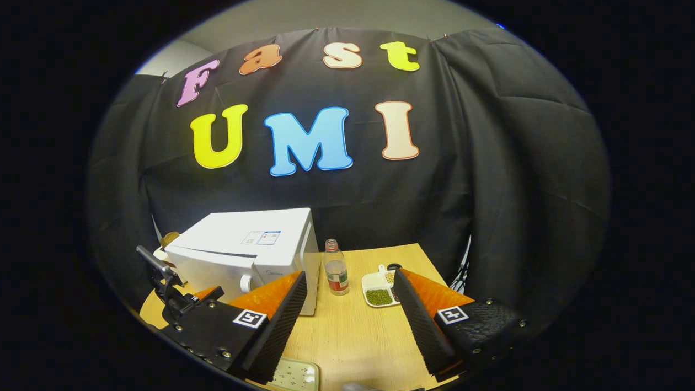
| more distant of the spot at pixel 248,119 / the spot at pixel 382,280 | the spot at pixel 248,119 |
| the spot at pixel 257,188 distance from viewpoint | 69 centimeters |
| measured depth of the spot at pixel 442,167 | 70 centimeters |
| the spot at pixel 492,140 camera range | 53 centimeters |
